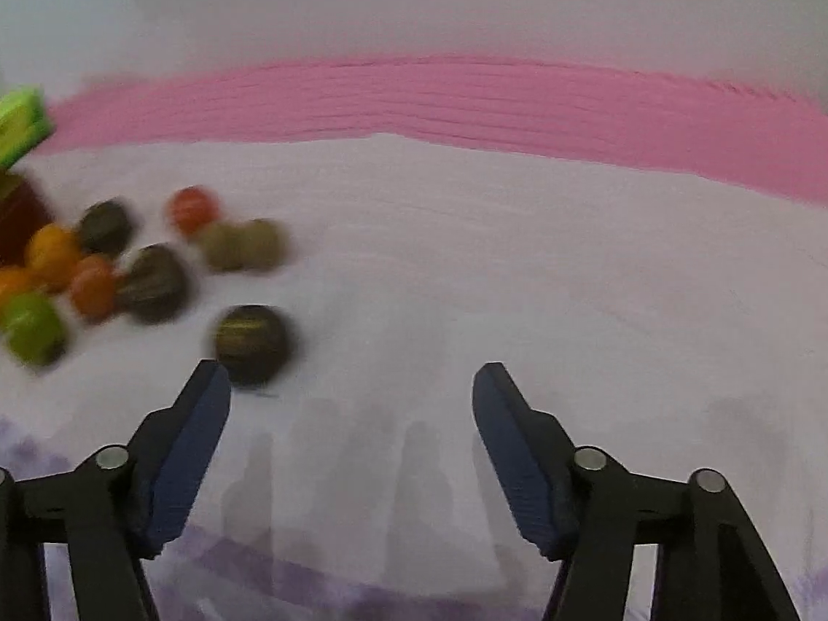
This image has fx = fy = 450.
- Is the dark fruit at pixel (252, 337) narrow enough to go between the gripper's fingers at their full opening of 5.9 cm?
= yes
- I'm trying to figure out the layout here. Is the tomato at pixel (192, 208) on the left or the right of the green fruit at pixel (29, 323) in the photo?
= right
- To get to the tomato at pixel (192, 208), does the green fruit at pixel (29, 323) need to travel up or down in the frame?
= up
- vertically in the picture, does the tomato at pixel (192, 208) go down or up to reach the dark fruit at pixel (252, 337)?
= down
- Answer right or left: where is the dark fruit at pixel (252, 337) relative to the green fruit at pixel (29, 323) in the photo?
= right
